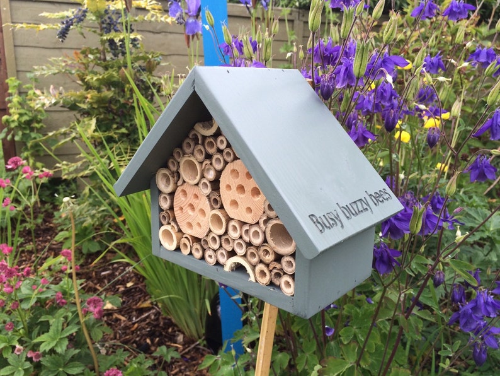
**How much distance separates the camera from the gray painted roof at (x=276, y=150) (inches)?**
16.8 inches.

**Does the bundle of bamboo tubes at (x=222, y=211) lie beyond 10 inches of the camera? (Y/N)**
Y

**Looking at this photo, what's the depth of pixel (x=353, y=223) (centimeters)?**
Depth: 43.5 centimeters.

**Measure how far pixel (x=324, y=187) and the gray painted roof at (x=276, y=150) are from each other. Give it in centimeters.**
Around 4.5 centimeters.

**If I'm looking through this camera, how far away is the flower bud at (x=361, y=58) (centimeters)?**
Its depth is about 48.8 centimeters.

